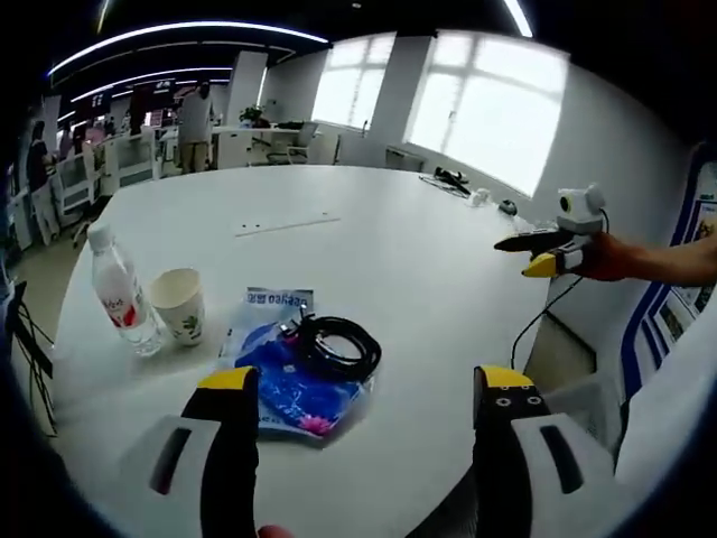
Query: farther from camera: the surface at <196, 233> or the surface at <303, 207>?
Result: the surface at <303, 207>
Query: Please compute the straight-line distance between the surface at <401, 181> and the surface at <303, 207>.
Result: roughly 0.792 m
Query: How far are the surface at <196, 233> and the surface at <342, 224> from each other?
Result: roughly 0.364 m
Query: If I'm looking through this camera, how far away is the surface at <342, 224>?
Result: roughly 0.608 m
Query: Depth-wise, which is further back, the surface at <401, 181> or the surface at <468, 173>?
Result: the surface at <468, 173>
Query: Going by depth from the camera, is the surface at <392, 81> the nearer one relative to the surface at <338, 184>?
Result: no
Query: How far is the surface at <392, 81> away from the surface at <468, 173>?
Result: roughly 1.648 m
